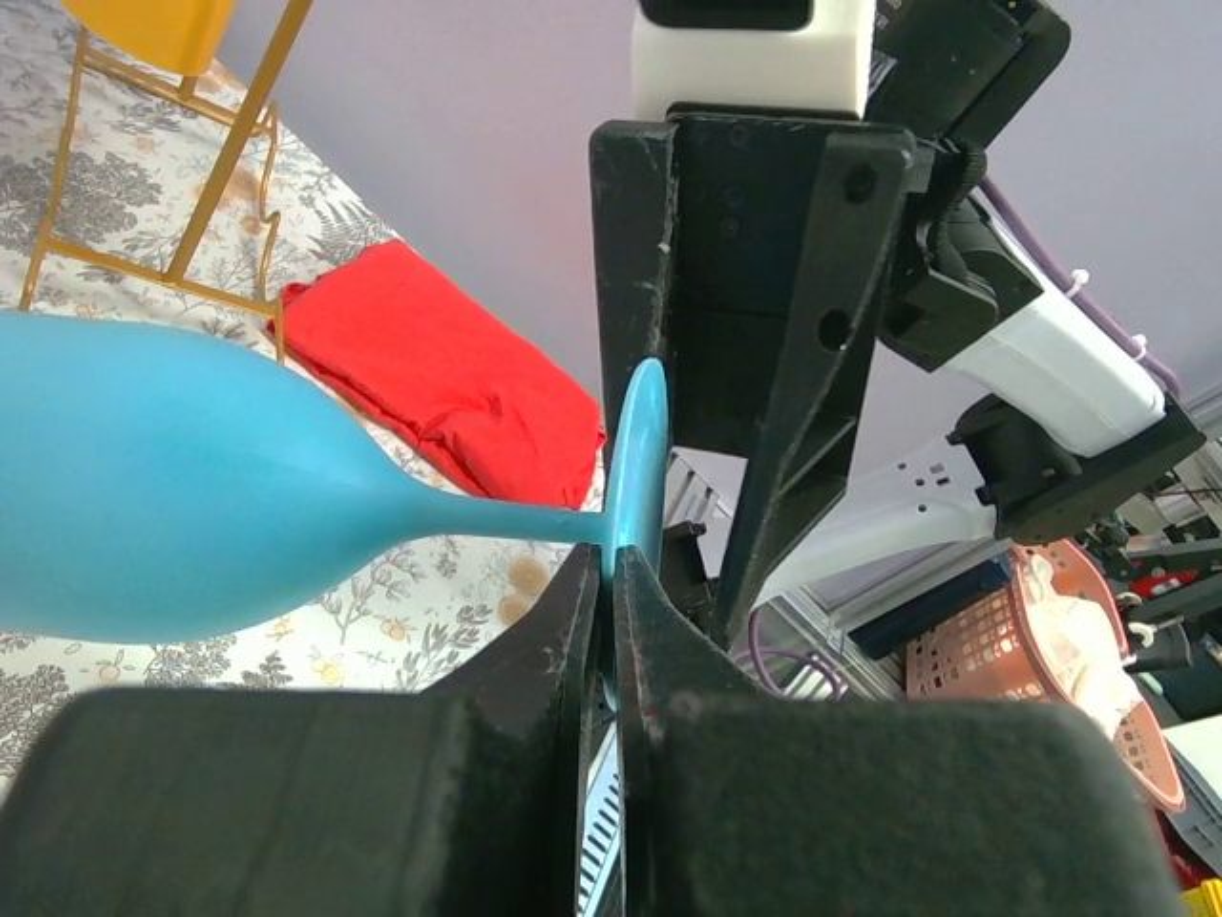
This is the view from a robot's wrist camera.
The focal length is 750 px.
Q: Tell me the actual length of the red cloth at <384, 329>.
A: 30.6 cm
